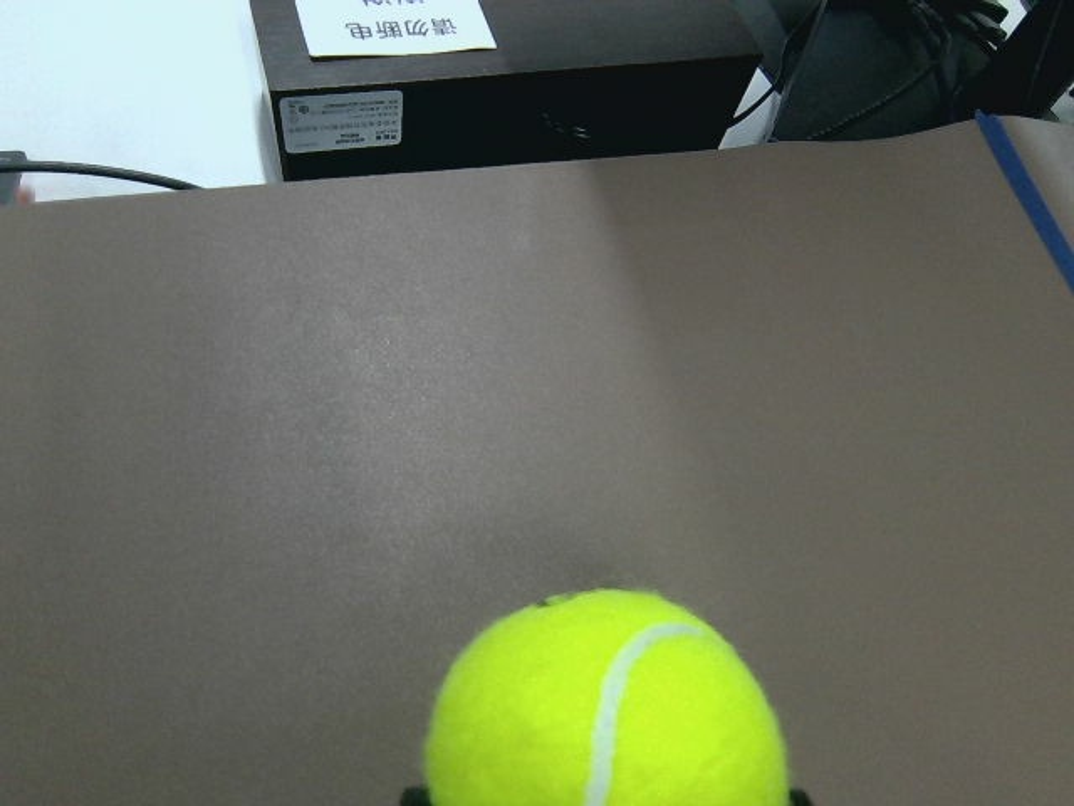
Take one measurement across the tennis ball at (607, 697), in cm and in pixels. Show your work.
True size: about 5.9 cm
Edge pixels: (438, 697), (764, 697)
Size in pixels = 764 - 438 = 326 px
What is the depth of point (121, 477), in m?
0.192
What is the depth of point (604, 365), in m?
0.231
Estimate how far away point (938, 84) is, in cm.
41.9
